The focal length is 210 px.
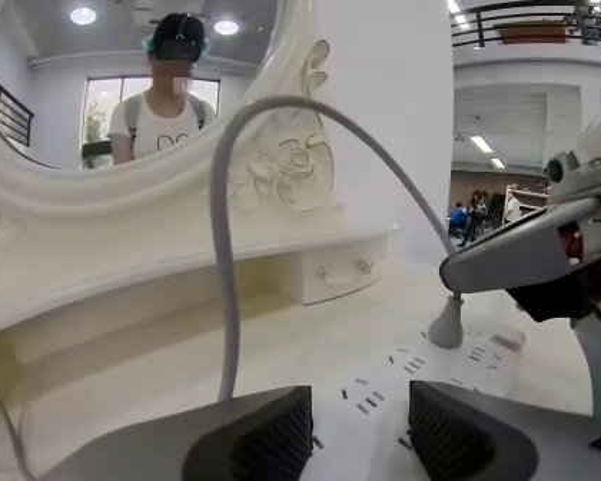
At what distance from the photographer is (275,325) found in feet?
0.758

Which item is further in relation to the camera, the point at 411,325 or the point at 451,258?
the point at 411,325

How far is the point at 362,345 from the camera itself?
0.580ft

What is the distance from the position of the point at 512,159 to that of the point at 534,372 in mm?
6287

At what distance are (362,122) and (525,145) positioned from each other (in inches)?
205.66

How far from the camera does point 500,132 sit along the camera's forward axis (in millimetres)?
2891

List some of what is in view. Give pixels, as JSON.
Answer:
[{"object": "plug", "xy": [445, 325]}]

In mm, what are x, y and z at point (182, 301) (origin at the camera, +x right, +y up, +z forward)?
(-163, -77, 284)

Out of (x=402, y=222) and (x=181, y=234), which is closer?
(x=181, y=234)

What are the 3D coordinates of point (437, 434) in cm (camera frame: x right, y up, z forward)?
(4.7, -7.3, 4.9)

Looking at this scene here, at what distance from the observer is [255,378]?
0.154 m

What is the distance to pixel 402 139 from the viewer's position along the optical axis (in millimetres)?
522

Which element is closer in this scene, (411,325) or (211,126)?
(411,325)

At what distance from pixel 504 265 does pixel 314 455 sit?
6.21 inches

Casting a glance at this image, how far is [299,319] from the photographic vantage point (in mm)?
237

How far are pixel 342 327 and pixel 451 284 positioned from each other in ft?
0.434

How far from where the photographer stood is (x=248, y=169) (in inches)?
12.47

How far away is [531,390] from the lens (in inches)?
2.83
